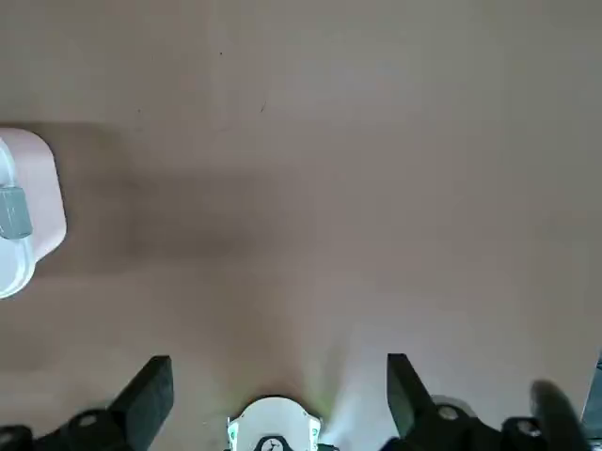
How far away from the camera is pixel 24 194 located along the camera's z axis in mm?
496

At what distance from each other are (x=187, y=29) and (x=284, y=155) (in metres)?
0.223

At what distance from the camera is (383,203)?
24.00 inches

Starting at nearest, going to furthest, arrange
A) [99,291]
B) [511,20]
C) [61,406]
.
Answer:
[511,20]
[99,291]
[61,406]

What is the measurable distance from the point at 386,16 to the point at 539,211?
0.415 meters

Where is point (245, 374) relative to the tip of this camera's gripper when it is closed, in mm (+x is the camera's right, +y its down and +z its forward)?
(-102, 236, 558)

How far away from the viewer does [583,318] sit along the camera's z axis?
2.278 feet

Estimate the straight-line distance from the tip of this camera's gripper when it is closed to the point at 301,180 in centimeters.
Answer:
45.3

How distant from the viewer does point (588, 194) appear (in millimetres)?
620

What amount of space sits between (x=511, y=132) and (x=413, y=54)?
20.4 cm

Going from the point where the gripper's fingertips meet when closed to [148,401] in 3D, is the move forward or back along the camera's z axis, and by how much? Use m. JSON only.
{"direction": "back", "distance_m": 0.035}

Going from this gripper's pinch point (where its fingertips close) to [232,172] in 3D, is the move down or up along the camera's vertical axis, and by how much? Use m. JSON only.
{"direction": "up", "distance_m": 0.142}

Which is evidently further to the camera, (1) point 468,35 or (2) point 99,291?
(2) point 99,291

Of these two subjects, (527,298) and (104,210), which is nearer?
(104,210)

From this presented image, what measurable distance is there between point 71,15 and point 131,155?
199mm

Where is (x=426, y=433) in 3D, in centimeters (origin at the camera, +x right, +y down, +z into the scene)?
(3.0, 4.9, 8.6)

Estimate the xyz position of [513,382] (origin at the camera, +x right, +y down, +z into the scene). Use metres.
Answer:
(0.426, 0.316, 0.730)

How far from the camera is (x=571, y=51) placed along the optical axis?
547mm

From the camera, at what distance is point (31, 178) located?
519 millimetres

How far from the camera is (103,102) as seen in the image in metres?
0.528

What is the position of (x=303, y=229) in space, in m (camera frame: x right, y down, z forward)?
(0.002, 0.004, 0.619)

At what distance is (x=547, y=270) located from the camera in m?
0.661

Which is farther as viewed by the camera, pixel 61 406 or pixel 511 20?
pixel 61 406

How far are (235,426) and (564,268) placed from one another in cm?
71.9

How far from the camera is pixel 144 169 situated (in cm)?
56.5

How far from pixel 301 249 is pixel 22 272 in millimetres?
413

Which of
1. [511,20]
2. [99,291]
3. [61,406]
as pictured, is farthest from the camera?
[61,406]
